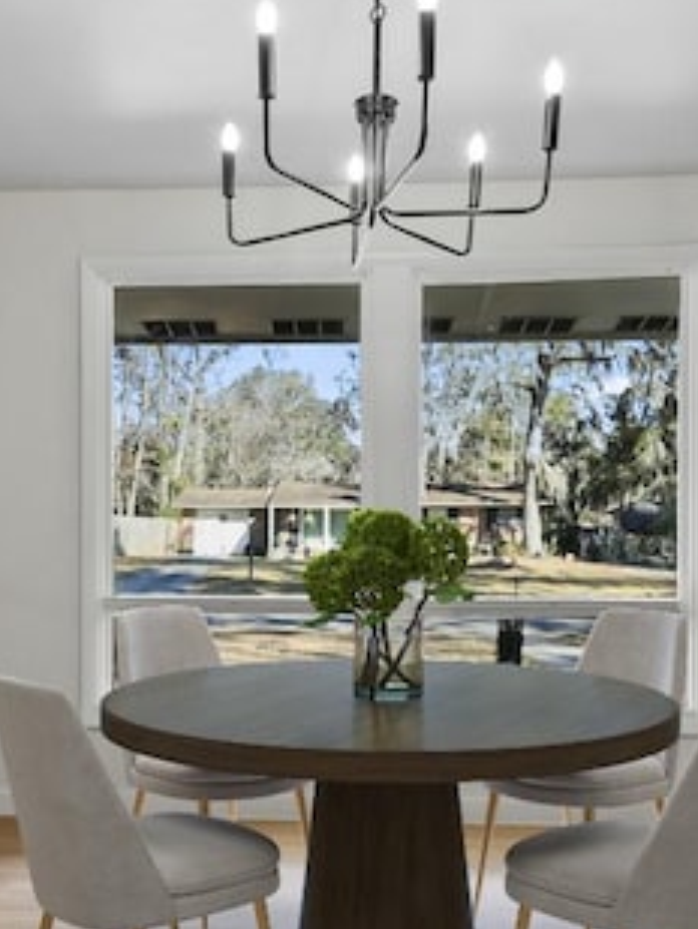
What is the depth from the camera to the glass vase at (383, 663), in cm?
255.1
